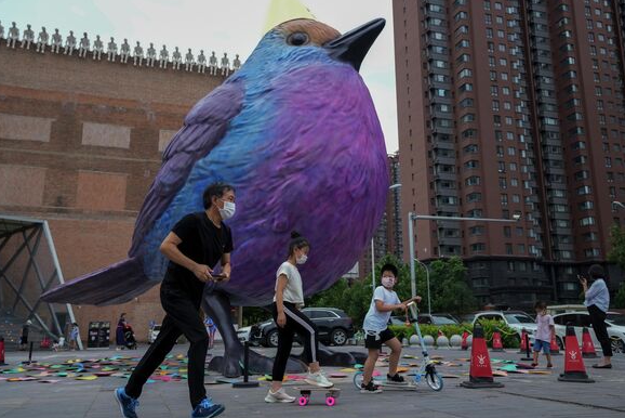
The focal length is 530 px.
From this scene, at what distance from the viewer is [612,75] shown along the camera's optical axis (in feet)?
193

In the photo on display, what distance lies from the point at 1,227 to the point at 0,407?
23.1m

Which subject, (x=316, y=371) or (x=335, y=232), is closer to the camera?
(x=316, y=371)

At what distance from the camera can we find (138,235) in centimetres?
744

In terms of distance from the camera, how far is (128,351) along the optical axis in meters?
19.0

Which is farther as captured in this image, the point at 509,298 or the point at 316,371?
the point at 509,298

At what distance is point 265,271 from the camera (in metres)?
6.60

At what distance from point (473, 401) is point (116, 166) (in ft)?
98.0

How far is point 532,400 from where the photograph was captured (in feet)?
14.9

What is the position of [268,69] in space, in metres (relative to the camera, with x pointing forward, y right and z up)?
(6.99, -0.58, 1.83)

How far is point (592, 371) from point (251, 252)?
5301mm

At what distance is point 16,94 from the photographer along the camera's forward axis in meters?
30.3

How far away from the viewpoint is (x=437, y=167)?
55.5 metres

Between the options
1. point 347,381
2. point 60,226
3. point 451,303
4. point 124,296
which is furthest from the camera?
point 451,303

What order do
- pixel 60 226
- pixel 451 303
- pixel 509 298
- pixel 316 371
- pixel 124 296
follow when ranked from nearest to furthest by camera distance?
pixel 316 371 < pixel 124 296 < pixel 60 226 < pixel 451 303 < pixel 509 298

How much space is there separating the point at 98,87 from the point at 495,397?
3188 cm

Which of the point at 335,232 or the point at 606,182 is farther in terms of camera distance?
the point at 606,182

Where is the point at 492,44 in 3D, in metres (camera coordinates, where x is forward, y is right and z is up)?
(56.23, 19.10, 17.38)

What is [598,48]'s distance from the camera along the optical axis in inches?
2334

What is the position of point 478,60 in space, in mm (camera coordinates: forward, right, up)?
(55221, 17291, 15491)

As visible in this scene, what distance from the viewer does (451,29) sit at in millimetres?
58301

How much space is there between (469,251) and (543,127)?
1719cm

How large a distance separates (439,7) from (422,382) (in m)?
59.2
